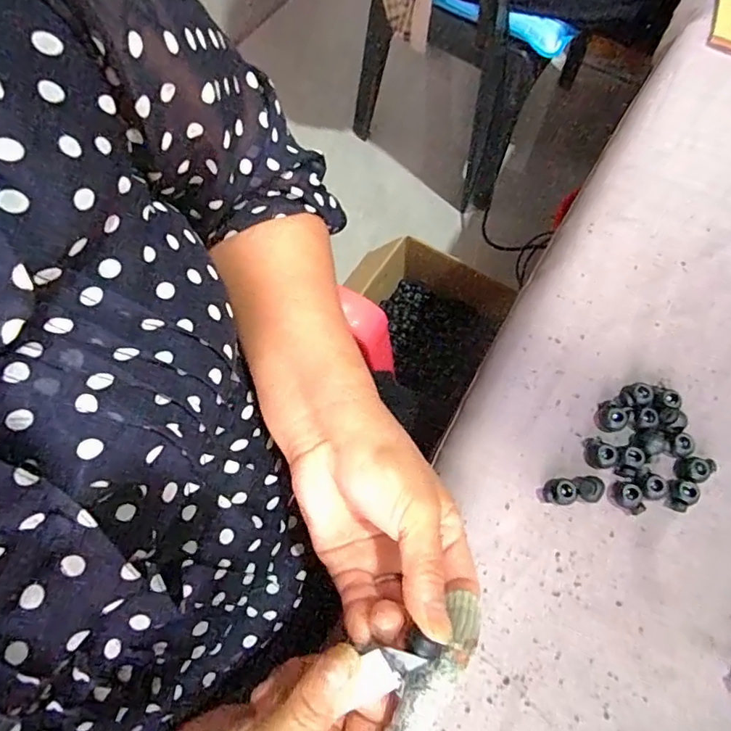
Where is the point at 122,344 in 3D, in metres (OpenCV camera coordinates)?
(-0.094, -0.008, 0.205)

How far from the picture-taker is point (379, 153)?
1.118 m

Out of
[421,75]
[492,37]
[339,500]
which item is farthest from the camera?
[421,75]

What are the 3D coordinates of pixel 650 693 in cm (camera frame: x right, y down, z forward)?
(15.5, 17.8, 28.0)

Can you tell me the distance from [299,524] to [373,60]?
3.310 ft

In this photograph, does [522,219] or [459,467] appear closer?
[459,467]

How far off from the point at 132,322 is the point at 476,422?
21.5 cm

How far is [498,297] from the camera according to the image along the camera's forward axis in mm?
788

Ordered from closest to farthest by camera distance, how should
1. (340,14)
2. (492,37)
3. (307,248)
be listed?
(307,248) → (492,37) → (340,14)

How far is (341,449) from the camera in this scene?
25.5cm

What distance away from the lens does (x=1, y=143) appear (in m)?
0.153

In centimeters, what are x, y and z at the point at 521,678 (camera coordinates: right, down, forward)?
(8.6, 17.2, 28.5)

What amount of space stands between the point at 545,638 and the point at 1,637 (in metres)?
0.258

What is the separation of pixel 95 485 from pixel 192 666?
0.160 meters

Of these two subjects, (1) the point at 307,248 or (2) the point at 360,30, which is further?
(2) the point at 360,30

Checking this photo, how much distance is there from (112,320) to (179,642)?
17.7 centimetres

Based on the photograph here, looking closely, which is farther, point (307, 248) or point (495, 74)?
point (495, 74)

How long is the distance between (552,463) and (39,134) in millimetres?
303

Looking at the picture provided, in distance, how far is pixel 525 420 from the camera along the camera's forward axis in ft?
1.105

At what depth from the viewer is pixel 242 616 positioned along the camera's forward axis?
0.312m

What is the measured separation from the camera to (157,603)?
0.232 metres

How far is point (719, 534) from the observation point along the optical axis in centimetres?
31.0

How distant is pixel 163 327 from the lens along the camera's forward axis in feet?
0.715
